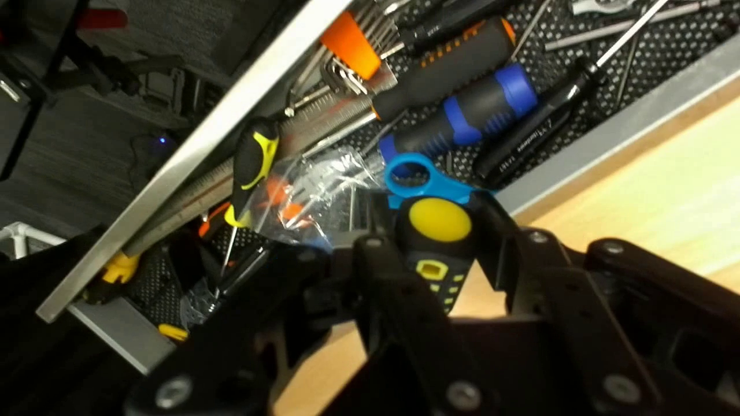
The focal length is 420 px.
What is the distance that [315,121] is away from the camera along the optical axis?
0.343 metres

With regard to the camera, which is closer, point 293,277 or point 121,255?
point 293,277

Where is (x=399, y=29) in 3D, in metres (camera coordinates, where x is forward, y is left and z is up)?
(0.307, -0.020, 0.130)

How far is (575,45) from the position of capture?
0.941 ft

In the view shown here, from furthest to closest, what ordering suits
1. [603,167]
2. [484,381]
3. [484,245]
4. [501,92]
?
[501,92] > [603,167] > [484,245] > [484,381]

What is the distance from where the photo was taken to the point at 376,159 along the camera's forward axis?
0.342 m

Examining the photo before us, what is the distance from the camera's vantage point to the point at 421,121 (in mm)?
320

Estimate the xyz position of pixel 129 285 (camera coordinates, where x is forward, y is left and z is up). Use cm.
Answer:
(46.8, 26.8, -8.4)

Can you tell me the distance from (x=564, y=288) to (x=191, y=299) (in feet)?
1.374

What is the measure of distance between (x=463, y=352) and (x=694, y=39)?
0.293 metres

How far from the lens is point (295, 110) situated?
345 mm

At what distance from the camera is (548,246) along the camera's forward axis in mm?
116

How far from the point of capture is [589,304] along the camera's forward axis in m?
0.086

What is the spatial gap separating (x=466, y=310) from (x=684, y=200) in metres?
0.123

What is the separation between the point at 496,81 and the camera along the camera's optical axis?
0.290 m

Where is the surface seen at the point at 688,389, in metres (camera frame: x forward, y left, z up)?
(0.073, -0.054, -0.031)

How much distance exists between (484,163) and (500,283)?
0.646 ft

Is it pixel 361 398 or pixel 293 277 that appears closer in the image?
pixel 361 398

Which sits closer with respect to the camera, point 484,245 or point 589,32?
point 484,245

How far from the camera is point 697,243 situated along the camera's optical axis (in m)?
0.206

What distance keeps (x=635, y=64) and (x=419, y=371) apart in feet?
0.942

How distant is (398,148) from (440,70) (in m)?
0.062

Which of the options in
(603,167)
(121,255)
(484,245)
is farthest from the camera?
(121,255)
